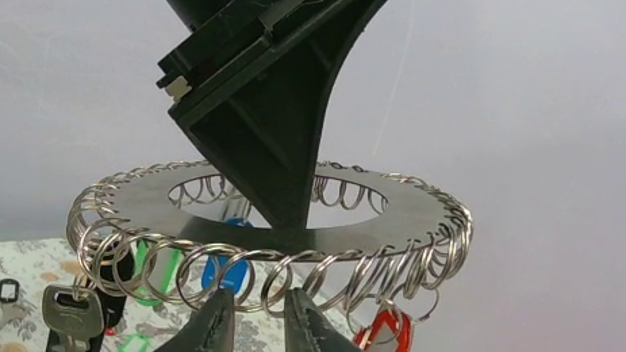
Input: From the camera's view, which side of the blue tag at pixel (x=235, y=275) faces away from the red tag at pixel (x=386, y=341), left or right, so a sideways reach there won't hit the red tag at pixel (x=386, y=341)?
Output: Left.
Input: If the red tag at pixel (x=386, y=341) and the blue tag at pixel (x=235, y=275) exchange spots in this image, where does the blue tag at pixel (x=235, y=275) sit relative to the red tag at pixel (x=386, y=341), right or left?
Output: Right.
